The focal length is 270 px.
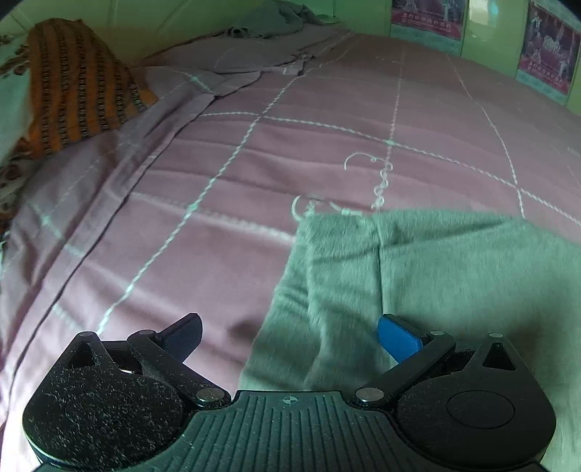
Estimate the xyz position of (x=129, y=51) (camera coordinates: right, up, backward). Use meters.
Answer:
(-0.395, 0.487, -0.427)

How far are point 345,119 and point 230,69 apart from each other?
23.1 cm

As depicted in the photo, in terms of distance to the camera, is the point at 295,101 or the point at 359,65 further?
the point at 359,65

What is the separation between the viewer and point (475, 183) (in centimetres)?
20.3

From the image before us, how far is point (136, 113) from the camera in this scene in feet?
0.870

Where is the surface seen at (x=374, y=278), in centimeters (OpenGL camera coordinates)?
(5.0, -1.6, -16.0)

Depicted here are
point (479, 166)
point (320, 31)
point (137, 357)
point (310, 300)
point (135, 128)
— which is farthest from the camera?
point (320, 31)

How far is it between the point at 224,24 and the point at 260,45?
40.5 cm

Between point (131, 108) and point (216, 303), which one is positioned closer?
point (216, 303)

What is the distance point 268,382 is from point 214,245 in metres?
0.102

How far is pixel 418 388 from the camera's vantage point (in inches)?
2.35

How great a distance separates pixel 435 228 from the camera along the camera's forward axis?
17.1 centimetres

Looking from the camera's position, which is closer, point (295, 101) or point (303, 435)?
point (303, 435)

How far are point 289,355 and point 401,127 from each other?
0.252 m

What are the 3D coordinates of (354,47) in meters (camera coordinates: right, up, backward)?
(0.158, 0.521, -0.532)

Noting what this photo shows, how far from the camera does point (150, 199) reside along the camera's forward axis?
0.222 metres

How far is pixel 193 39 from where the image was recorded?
1.832ft

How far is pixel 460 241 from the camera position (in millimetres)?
162

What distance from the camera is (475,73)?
1.556 ft

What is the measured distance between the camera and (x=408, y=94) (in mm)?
319

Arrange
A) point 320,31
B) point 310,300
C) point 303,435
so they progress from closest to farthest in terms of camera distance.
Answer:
1. point 303,435
2. point 310,300
3. point 320,31

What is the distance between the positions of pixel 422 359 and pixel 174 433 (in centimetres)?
7.5

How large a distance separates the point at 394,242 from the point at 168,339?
5.66 inches
